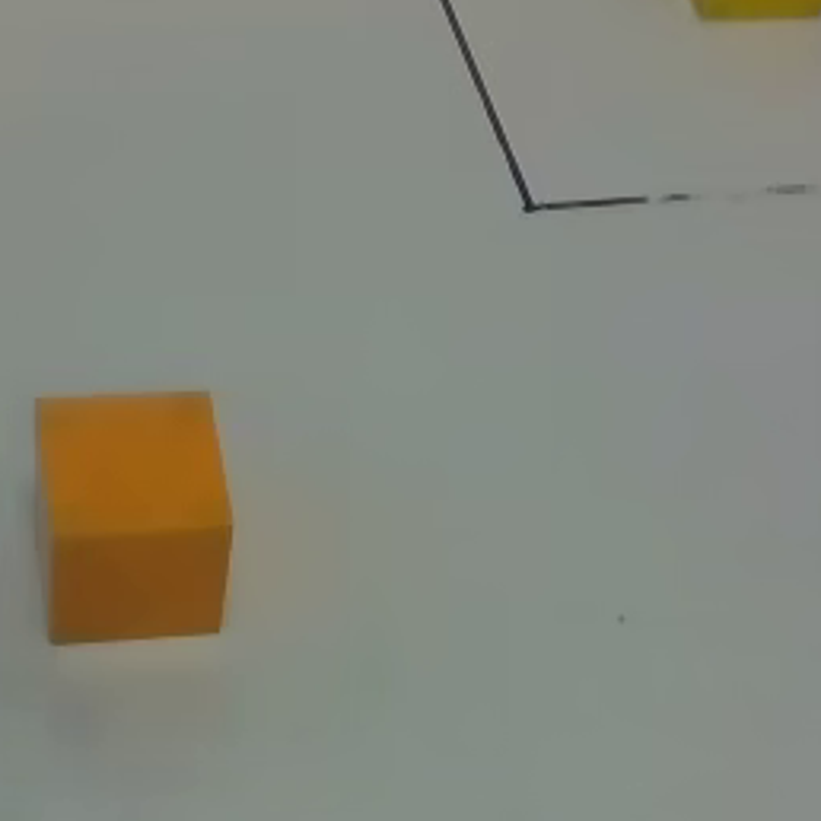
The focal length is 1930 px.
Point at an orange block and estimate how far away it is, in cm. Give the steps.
Location: (132, 510)
Opposite edges: (129, 397), (142, 641)
Apparent size = √((142 − 129)² + (641 − 397)²) = 244 px
Physical size ≈ 5.5 cm
Depth = focal length × physical size / apparent size = 1930 × 5.5 / 244 = 43.5 cm
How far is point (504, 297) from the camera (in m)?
0.517
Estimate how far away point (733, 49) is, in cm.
58.9
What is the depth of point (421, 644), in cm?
44.7
